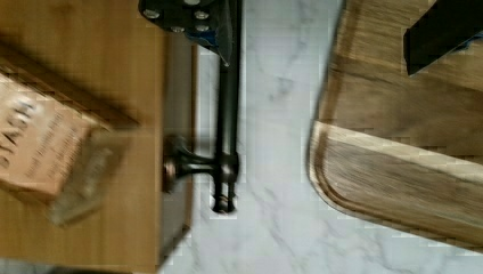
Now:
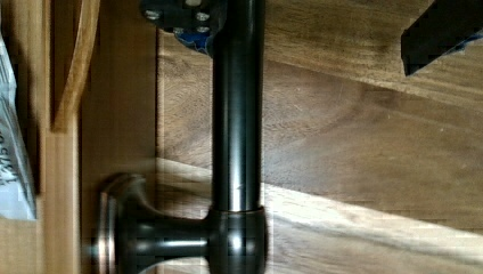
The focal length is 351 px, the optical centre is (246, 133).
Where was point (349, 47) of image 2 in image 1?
out of view
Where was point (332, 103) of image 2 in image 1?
out of view
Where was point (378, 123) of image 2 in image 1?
out of view
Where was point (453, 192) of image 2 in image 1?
out of view
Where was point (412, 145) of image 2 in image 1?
out of view
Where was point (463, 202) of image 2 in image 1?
out of view
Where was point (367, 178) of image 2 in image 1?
out of view
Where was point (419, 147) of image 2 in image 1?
out of view
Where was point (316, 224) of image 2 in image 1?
[471, 177]
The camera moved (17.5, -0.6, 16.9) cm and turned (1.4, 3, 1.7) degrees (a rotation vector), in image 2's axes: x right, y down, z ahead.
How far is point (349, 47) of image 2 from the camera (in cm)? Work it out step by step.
Match in image 1: out of view, so can't triangulate
Depth ≈ 20.7 cm
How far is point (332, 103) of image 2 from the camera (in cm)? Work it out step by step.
Match in image 1: out of view, so can't triangulate
Depth ≈ 20.9 cm
